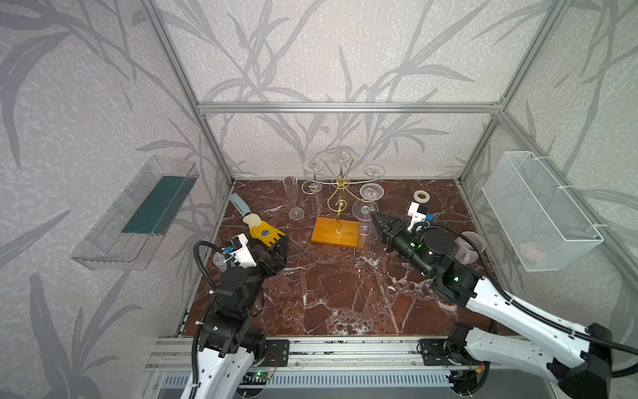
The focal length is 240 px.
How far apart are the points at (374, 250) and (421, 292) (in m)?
0.223
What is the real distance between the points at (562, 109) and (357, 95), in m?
0.654
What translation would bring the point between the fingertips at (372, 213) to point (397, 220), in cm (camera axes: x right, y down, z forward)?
5.6, 1.4, -4.8
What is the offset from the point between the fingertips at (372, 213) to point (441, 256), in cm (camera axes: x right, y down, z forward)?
11.3, 7.6, -17.2
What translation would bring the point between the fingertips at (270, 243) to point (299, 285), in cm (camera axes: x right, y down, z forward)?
6.2, 18.4, 16.3
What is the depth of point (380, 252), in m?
0.978
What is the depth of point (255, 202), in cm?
114.4
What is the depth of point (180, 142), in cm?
90.5
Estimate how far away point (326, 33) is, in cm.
79.4
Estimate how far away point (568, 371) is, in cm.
42.7
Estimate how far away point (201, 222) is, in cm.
103.5
